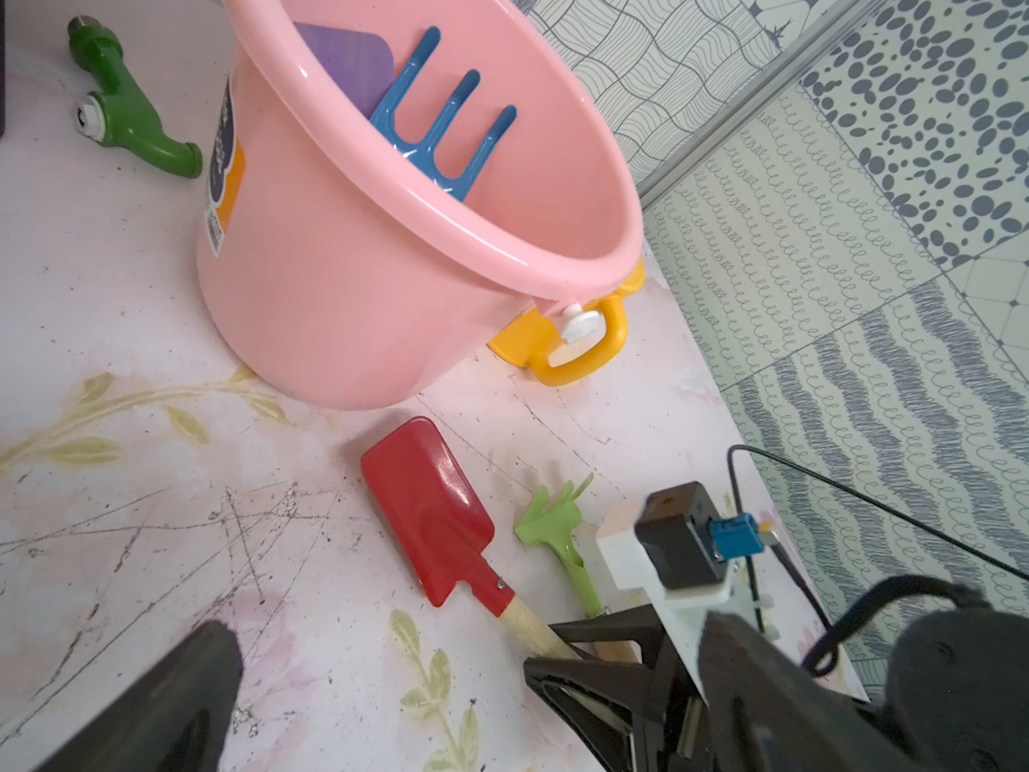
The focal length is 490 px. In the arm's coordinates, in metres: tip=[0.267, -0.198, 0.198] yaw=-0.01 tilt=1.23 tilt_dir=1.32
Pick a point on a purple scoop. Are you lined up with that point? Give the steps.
Purple scoop: at (355, 55)
Spot straight below the gripper: (234, 729)
Gap right in the image ≈ -0.052 m (measured parallel to the ground, though from here the point appears right of the landing spot)
Gap up in the image ≈ 0.285 m
Image right, in the arm's axes = (cos(yaw), sin(yaw)) = (cos(-0.01), sin(-0.01)) = (1.000, -0.010)
Image up, in the arm's axes = (-sin(yaw), cos(yaw)) = (0.010, 1.000)
Move = gap right × image right + gap up × image up = -0.052 × (1.000, -0.010) + 0.285 × (0.010, 1.000) = (-0.049, 0.286) m
Target = tip + move = (0.267, -0.198) + (-0.049, 0.286) = (0.218, 0.088) m
Length of the move = √((-0.049)² + 0.286²) = 0.290 m
Lined up (within 0.02 m)? 0.290 ≥ 0.02, so no
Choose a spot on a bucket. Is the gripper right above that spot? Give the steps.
Bucket: at (364, 276)
Spot straight below the gripper: (234, 729)
Gap right in the image ≈ -0.021 m (measured parallel to the ground, though from here the point appears right of the landing spot)
Gap up in the image ≈ 0.128 m
Image right, in the arm's axes = (cos(yaw), sin(yaw)) = (cos(-0.01), sin(-0.01)) = (1.000, -0.010)
Image up, in the arm's axes = (-sin(yaw), cos(yaw)) = (0.010, 1.000)
Move = gap right × image right + gap up × image up = -0.021 × (1.000, -0.010) + 0.128 × (0.010, 1.000) = (-0.020, 0.128) m
Target = tip + move = (0.267, -0.198) + (-0.020, 0.128) = (0.247, -0.070) m
Length of the move = √((-0.020)² + 0.128²) = 0.130 m
Lined up (within 0.02 m)? 0.130 ≥ 0.02, so no
